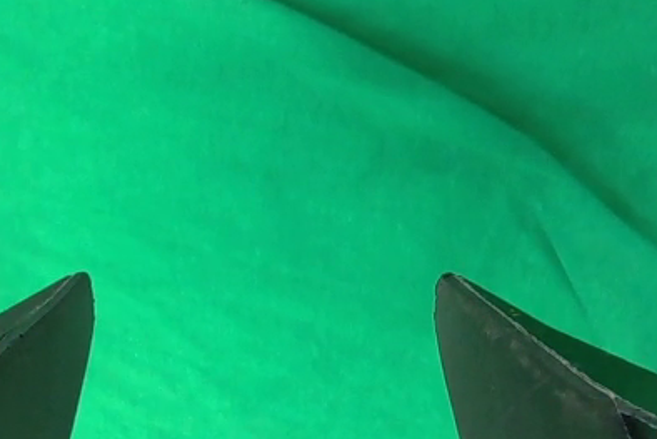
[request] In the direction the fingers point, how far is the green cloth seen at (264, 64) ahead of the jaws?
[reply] 9.1 centimetres or so.
